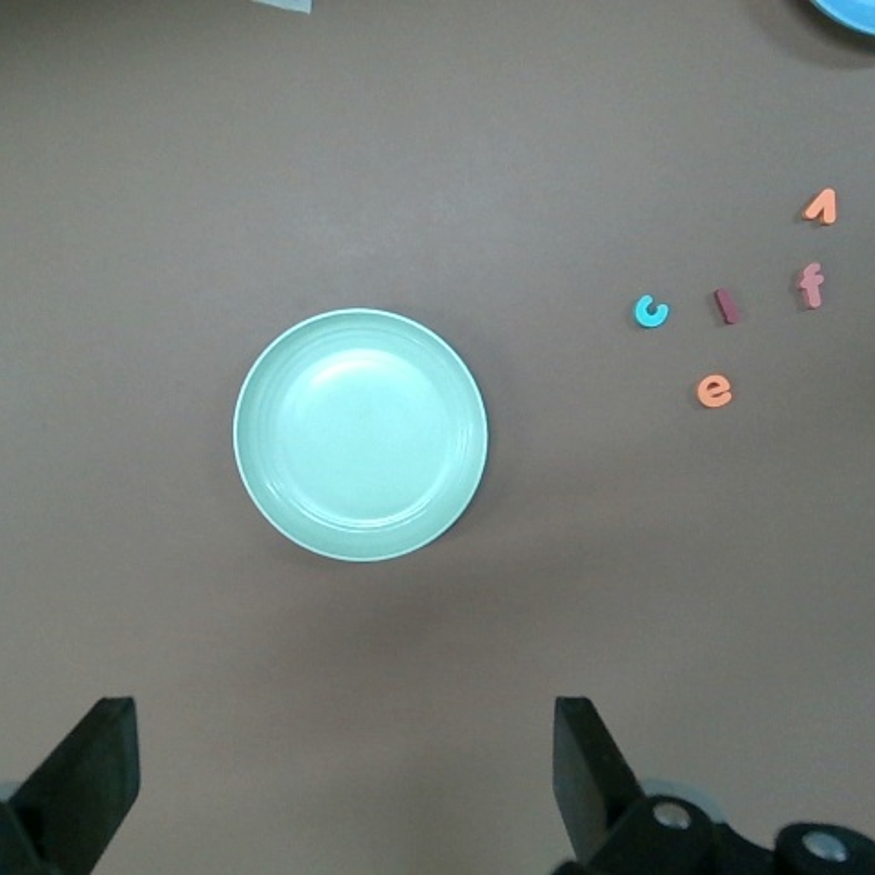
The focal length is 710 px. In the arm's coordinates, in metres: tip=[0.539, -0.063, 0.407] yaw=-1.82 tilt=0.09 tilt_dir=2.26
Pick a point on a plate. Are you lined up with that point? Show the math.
Plate: at (360, 423)
Where the gripper would land: (407, 439)
Gap right in the picture ≈ -0.037 m
Gap up in the picture ≈ 0.013 m
Picture right, in the arm's axes = (cos(yaw), sin(yaw)) = (cos(-1.82), sin(-1.82)) = (-0.247, -0.969)
Picture up, in the arm's axes = (-sin(yaw), cos(yaw)) = (0.969, -0.247)
Move = gap right · picture right + gap up · picture up = -0.037 · (-0.247, -0.969) + 0.013 · (0.969, -0.247) = (0.022, 0.033) m
New position = tip + move = (0.539, -0.063) + (0.022, 0.033) = (0.561, -0.030) m
Length of the move = √(0.022² + 0.033²) = 0.040 m
Lined up (within 0.02 m)? 0.040 ≥ 0.02, so no
